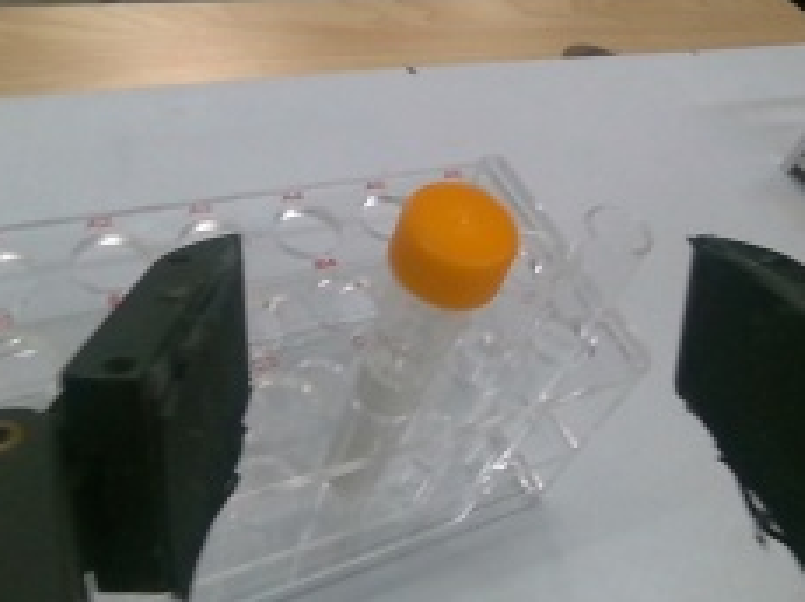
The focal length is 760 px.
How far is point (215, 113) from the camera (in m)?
0.325
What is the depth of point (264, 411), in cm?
15.5
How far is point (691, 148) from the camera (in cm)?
39.0
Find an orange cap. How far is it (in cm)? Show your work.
Location: (453, 246)
Endpoints: (426, 297), (480, 191)
Apparent size = √((480 - 426)² + (297 - 191)²) = 119 px
Actual size ≈ 2.1 cm
Distance from the camera = focal length × actual size / apparent size = 760 × 2.1 / 119 = 13.4 cm
